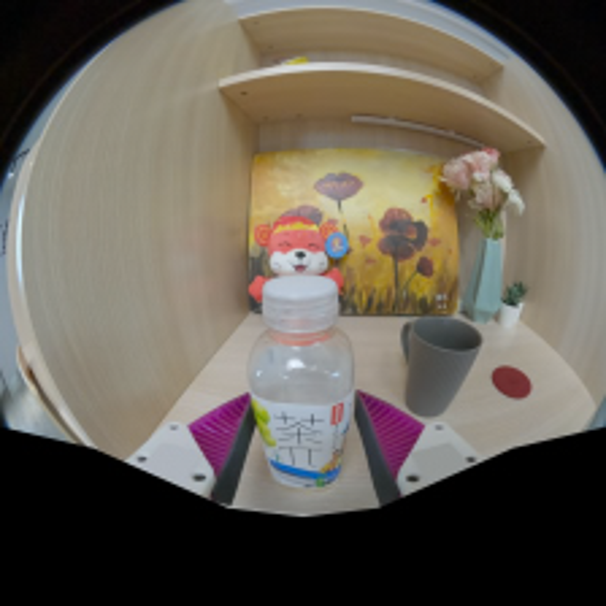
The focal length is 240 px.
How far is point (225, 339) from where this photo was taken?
441mm

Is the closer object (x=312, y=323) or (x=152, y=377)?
(x=312, y=323)

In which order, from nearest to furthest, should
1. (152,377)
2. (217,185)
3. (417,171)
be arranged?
(152,377)
(217,185)
(417,171)

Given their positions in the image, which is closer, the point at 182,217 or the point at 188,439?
the point at 188,439

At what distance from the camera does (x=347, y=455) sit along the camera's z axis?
20.0 cm

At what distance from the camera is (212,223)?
367mm

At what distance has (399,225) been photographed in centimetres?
48.1

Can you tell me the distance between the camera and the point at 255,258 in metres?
0.537

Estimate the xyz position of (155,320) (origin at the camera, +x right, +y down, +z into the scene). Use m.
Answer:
(-0.177, 0.022, 0.242)

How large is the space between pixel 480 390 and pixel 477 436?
0.096 m

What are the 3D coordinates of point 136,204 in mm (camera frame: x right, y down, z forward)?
(-180, -105, 189)

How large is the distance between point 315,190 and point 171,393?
48.8 cm

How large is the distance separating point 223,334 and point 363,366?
261mm

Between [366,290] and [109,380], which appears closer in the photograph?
[109,380]

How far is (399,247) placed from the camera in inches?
19.19

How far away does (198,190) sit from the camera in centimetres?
31.0

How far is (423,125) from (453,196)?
0.208m

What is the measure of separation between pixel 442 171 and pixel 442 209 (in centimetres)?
10.8

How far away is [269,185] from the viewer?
51.1cm

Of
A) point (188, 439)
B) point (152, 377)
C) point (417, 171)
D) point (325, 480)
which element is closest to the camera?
point (188, 439)

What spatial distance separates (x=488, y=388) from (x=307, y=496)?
0.296 meters

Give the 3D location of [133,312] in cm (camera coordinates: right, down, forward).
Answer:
(-18.1, 1.1, 20.5)

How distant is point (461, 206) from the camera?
1.620 feet
